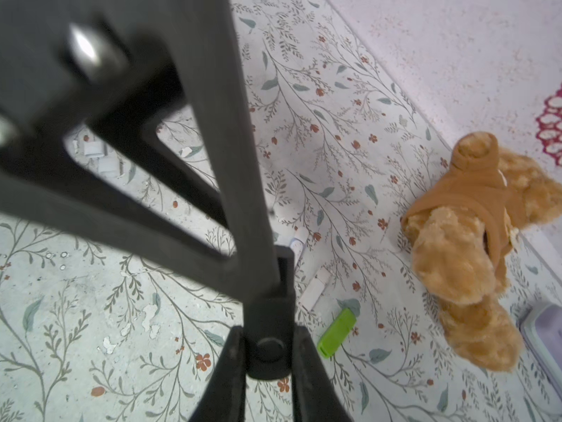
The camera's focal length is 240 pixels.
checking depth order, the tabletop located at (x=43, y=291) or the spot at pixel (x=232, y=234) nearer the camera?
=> spot at pixel (x=232, y=234)
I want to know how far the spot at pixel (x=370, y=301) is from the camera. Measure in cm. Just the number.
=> 31.4
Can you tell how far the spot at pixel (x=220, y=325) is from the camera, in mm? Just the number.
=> 252
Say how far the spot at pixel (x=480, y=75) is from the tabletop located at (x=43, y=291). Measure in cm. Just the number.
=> 66.4
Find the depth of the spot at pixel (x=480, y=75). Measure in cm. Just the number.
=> 41.4
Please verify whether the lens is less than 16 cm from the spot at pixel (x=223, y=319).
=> no
